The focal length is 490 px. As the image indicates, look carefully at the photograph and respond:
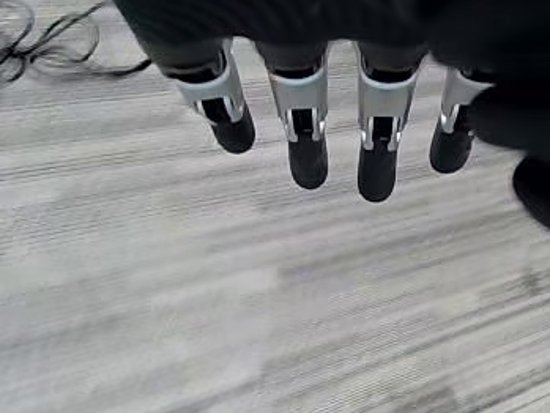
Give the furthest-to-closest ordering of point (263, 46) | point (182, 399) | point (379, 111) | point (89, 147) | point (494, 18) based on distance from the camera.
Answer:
point (89, 147) > point (182, 399) > point (379, 111) > point (263, 46) > point (494, 18)

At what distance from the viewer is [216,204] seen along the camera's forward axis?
2.301ft

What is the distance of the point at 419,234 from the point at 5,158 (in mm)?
556

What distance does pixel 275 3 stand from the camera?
0.298ft

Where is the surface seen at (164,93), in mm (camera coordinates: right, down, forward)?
(-156, -163, 777)

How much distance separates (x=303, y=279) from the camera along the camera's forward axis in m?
0.661

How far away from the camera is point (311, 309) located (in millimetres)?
641

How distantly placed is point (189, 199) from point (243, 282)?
13.9 centimetres

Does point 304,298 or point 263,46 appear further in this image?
point 304,298

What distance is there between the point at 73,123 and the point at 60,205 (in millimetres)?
126

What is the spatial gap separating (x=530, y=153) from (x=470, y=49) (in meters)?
0.019

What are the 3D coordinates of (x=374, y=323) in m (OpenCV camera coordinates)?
(0.132, 0.158, 0.641)

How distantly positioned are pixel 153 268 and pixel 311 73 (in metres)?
0.544

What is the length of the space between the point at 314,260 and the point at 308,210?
7.9 cm

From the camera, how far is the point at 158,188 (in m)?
0.703

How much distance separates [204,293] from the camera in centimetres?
63.7

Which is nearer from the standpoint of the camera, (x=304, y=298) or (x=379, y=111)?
(x=379, y=111)

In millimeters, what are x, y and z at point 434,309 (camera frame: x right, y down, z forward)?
(223, 145, 658)

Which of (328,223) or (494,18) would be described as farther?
(328,223)

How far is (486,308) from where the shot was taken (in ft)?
2.187

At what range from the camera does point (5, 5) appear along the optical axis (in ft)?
2.654

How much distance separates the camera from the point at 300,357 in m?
0.610

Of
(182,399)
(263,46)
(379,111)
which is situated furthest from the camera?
(182,399)
